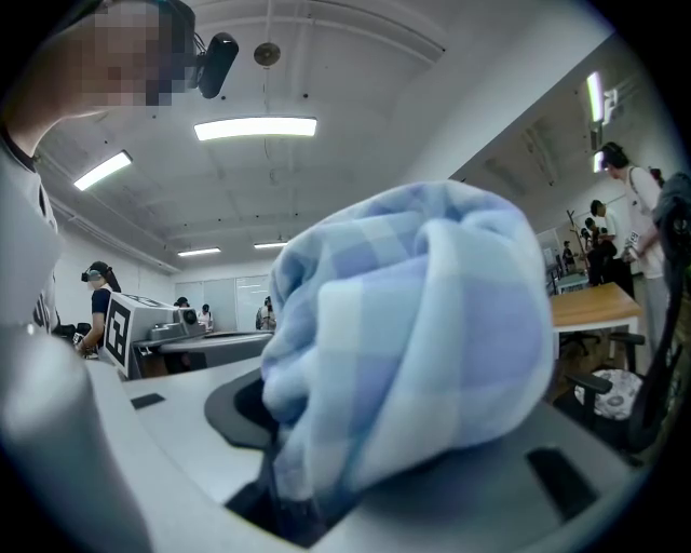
Prompt: Distance, point x=369, y=169 to point x=357, y=166?
Options: 2.44 meters | 0.58 meters | 0.29 meters | 1.19 meters
Response: 0.29 meters

Prompt: Find the depth of point x=369, y=169.
Options: 4.51 meters | 2.56 meters | 1.46 meters
Response: 2.56 meters

Prompt: Please tell me the depth of point x=206, y=205 as seen from the camera.
Options: 0.43 meters | 2.83 meters | 1.51 meters | 0.81 meters
Response: 2.83 meters

